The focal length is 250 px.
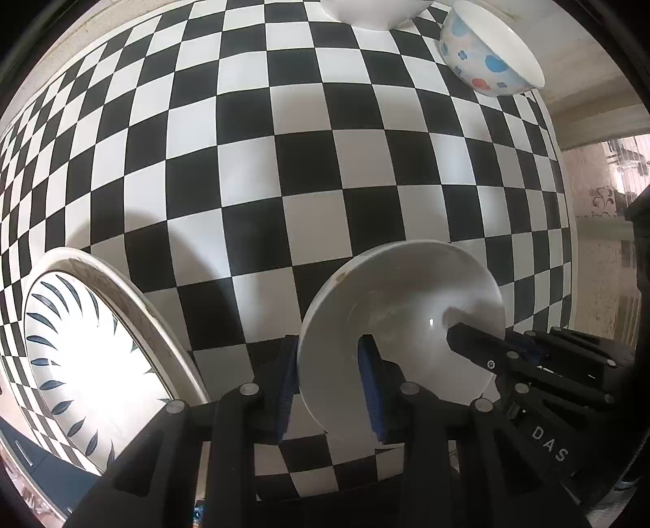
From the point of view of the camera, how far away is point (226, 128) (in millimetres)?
125

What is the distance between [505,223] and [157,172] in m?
0.258

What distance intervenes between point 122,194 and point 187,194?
0.054 metres

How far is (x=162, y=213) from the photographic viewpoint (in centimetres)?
12.3

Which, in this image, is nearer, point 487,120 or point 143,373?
point 143,373

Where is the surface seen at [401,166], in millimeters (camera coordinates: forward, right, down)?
(144, 49, -71)

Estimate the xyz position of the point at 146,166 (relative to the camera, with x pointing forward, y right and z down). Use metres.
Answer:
(0.117, -0.116, -0.071)

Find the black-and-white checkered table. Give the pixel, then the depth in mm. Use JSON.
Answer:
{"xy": [308, 162], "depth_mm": 135}

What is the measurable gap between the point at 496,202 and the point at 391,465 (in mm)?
237

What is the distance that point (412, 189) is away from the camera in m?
0.147

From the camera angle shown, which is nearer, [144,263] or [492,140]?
[144,263]

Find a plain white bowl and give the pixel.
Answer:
[370,14]

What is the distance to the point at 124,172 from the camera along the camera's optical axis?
4.51 inches

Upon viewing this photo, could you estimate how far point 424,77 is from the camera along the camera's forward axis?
142 mm

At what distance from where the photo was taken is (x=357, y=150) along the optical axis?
5.47 inches

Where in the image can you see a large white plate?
[93, 357]

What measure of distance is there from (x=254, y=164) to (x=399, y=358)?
147 mm

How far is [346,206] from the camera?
0.141 meters

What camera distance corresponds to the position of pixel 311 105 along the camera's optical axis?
132 mm
